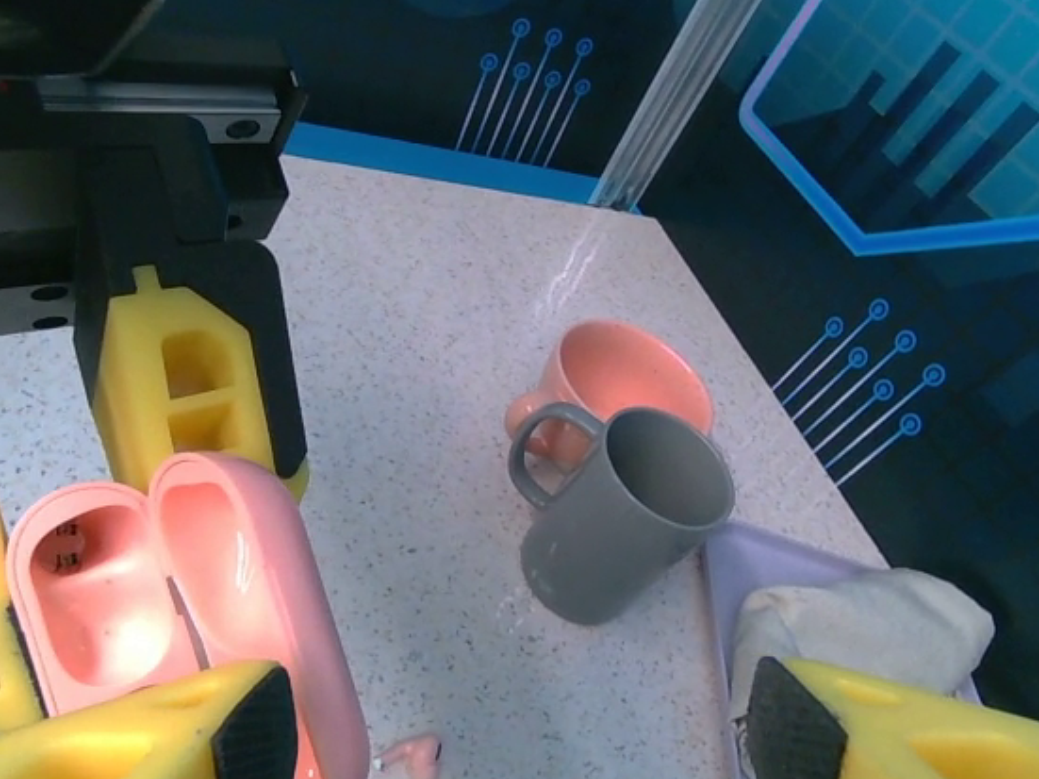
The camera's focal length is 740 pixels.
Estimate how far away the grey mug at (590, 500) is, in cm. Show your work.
Actual size ≈ 12.7 cm
Edge pixels: (520, 560), (683, 422)
Apparent size = √((683 − 520)² + (560 − 422)²) = 214 px
Depth = focal length × actual size / apparent size = 740 × 12.7 / 214 = 43.9 cm
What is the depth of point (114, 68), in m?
0.112
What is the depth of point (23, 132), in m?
0.102
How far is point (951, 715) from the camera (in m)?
0.072
